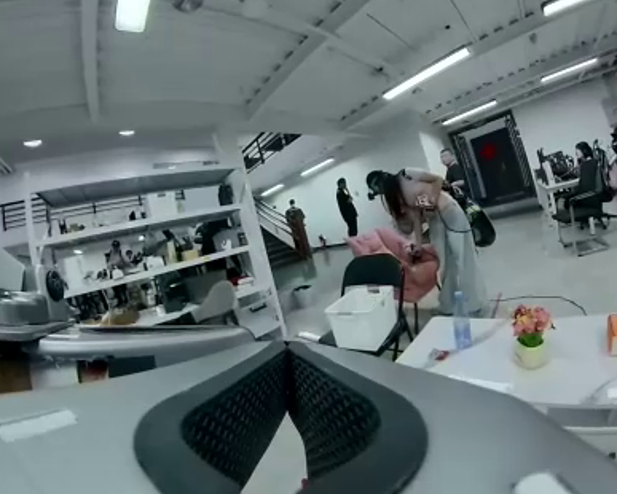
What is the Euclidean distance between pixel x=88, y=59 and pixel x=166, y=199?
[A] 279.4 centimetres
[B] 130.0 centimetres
[B]
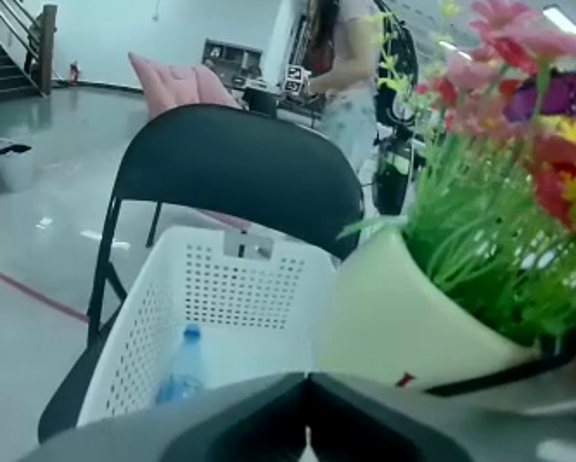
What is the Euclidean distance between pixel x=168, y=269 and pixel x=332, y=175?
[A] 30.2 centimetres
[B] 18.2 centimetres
[A]
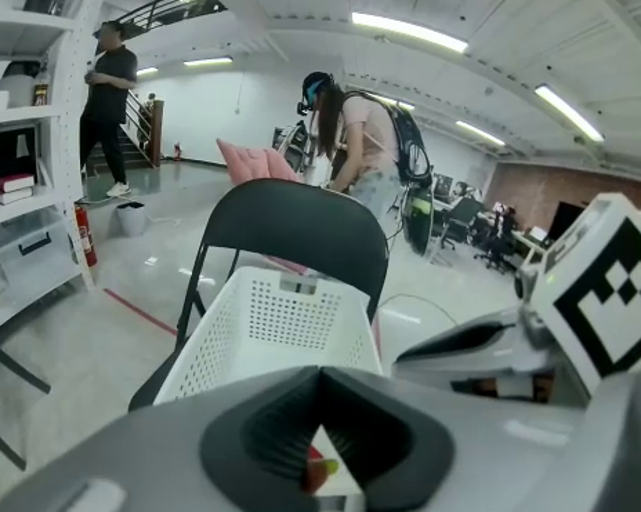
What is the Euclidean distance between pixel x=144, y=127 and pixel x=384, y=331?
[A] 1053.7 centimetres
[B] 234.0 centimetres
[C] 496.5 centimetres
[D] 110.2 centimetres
[C]
